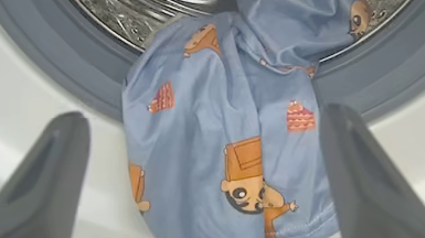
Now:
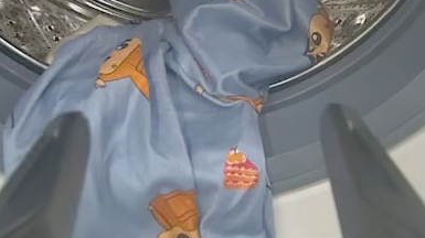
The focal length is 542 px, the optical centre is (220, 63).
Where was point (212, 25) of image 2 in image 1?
[271, 13]
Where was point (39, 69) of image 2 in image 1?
[137, 51]
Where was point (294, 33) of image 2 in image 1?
[338, 17]
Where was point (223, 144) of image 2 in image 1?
[284, 99]
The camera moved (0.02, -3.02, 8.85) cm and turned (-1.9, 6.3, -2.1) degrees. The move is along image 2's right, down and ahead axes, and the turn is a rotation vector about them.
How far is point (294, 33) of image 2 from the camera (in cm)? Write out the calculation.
Same point in image 1: (338, 17)
Lens distortion: small
With the camera's turn undone = (338, 17) rotated by (1.9, -6.3, 2.1) degrees = (279, 3)
Shift in y = 3 - 33 = -30 px
Pixels from centre = 3 - 63 = -60 px
Depth = (focal length * move down - pixels from centre * move ahead) / shift = (542 * (-3.02) - (-60) * 8.85) / (-30) = (-1636.84 - (-531)) / (-30) = -1105.84 / (-30) = 36.9 cm
